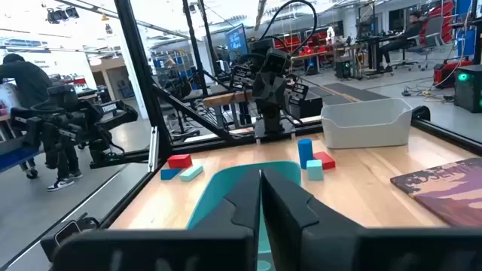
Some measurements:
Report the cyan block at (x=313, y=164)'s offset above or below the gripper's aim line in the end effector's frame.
Down: 170 mm.
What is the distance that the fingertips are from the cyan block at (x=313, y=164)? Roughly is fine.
Approximately 393 mm.
